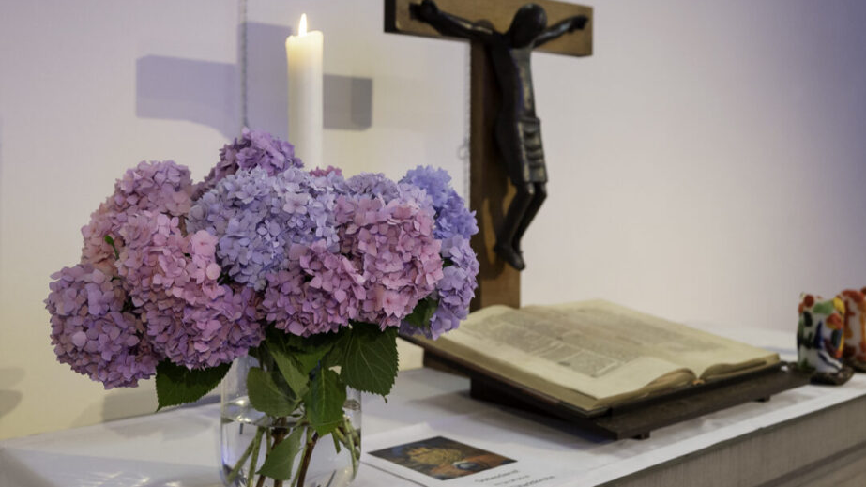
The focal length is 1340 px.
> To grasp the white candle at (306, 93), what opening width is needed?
approx. 4 centimeters
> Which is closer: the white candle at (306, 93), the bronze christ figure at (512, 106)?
the white candle
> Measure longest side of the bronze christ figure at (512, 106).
approx. 31 centimeters
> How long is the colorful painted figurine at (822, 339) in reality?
approx. 11 centimeters
